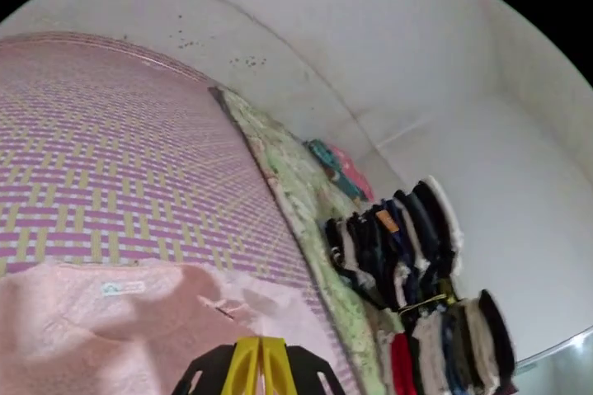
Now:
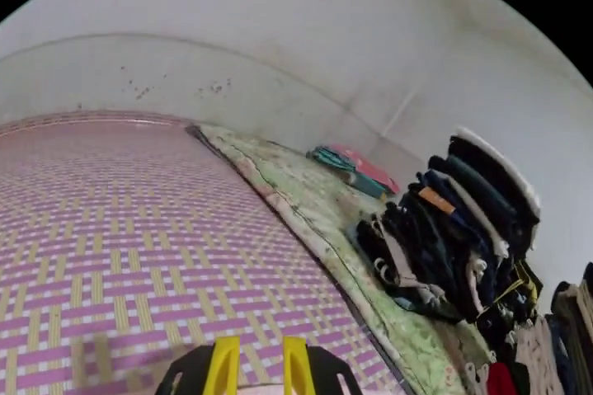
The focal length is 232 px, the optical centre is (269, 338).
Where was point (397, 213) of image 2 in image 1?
[357, 221]
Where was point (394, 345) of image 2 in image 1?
[332, 302]
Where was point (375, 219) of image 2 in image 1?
[341, 221]
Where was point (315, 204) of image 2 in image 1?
[302, 194]
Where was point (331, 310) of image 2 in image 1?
[297, 270]
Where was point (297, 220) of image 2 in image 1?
[286, 204]
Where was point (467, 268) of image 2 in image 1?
[395, 270]
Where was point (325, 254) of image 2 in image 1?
[300, 234]
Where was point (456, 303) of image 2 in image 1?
[382, 292]
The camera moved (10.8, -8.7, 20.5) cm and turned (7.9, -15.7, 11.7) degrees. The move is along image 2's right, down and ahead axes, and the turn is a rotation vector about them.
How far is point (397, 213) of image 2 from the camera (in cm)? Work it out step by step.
Same point in image 1: (357, 221)
Lens distortion: too large to triangulate
Depth by eye ~ 45.3 cm
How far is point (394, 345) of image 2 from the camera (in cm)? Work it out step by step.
Same point in image 1: (332, 302)
Lens distortion: too large to triangulate
Depth by eye ~ 41.5 cm
